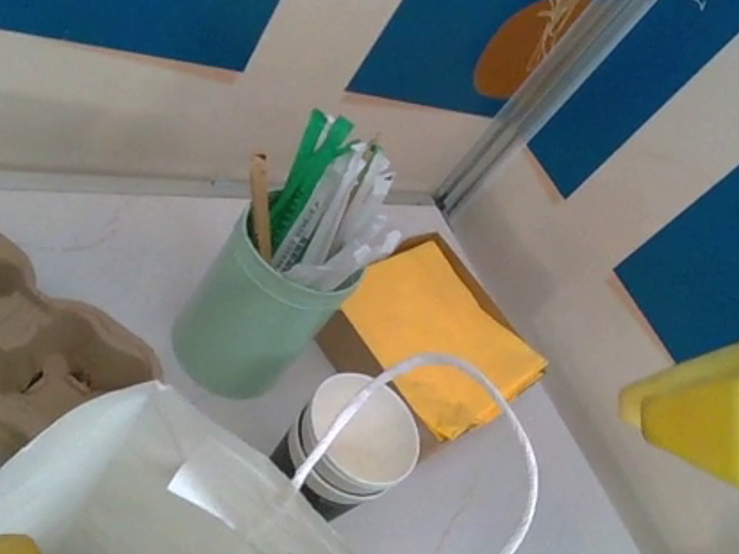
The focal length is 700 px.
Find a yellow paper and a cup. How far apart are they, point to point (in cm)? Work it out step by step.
Yellow paper: pixel (411, 308), depth ≈ 74.6 cm
Cup: pixel (249, 318), depth ≈ 53.5 cm
Difference across the image ≈ 13.1 cm
Depth difference = 74.6 - 53.5 = 21.1 cm
Straight-line distance = √(difference across the image² + depth difference²) = √(13.1² + 21.1²) = 24.8 cm
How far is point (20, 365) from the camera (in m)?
0.46
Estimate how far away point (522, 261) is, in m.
0.95
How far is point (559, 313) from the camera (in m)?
0.92
